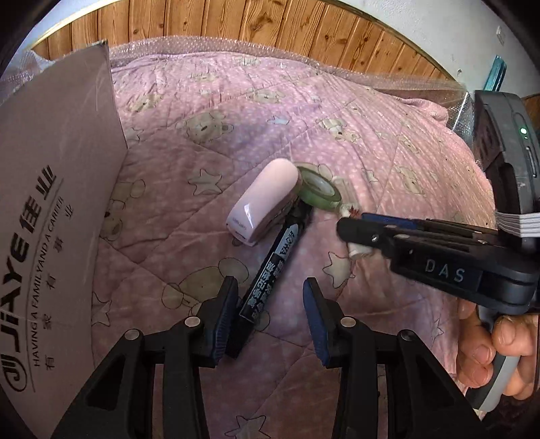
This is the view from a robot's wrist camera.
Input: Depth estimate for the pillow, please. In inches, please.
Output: I can't see the pillow here.
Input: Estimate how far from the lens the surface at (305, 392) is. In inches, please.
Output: approx. 3.9 inches
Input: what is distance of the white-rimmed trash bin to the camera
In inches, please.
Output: I don't see a white-rimmed trash bin.
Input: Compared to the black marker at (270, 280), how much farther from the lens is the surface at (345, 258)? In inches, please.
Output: approx. 1.1 inches
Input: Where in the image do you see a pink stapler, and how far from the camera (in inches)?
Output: (260, 205), 4.9 inches
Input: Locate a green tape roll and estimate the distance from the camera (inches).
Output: (318, 189), 6.6 inches
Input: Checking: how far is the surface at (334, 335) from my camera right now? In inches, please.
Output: approx. 2.8 inches
